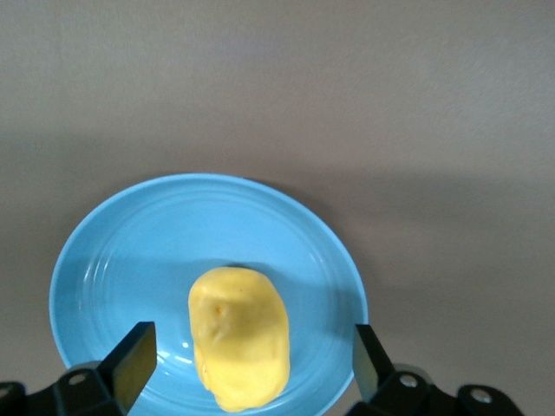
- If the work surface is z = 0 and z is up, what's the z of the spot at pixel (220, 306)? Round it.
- 0.03 metres.
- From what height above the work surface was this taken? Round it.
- 0.21 metres.
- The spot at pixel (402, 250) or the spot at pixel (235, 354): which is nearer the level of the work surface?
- The spot at pixel (402, 250).
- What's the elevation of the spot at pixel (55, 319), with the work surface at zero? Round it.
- 0.02 metres.
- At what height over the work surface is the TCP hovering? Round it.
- 0.06 metres.
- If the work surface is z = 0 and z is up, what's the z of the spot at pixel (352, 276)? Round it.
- 0.02 metres.
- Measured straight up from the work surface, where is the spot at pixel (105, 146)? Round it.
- 0.00 metres.
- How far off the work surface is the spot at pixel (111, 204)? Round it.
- 0.02 metres.
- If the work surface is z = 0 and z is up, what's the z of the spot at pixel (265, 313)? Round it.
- 0.03 metres.
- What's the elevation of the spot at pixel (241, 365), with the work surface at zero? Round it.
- 0.04 metres.
